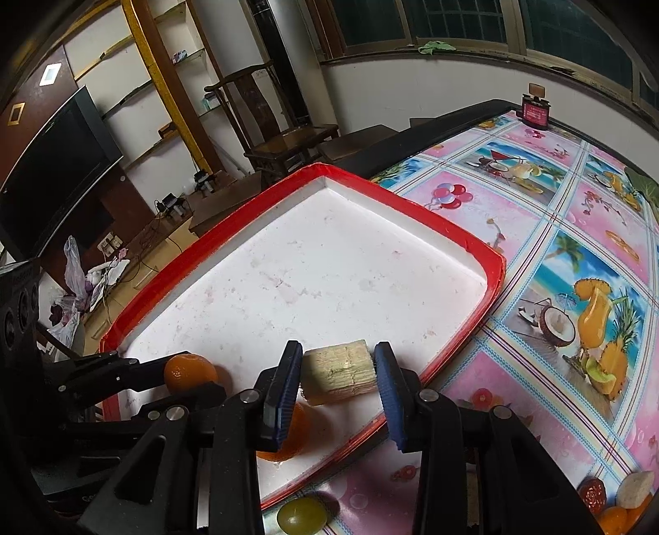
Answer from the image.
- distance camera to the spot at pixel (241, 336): 17.1 cm
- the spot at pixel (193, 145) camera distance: 138.7 cm
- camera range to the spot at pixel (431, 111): 114.6 cm
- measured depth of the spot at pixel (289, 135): 131.8 cm
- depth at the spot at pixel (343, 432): 12.1 cm
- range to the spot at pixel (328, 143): 109.3 cm
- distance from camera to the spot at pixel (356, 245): 19.8 cm
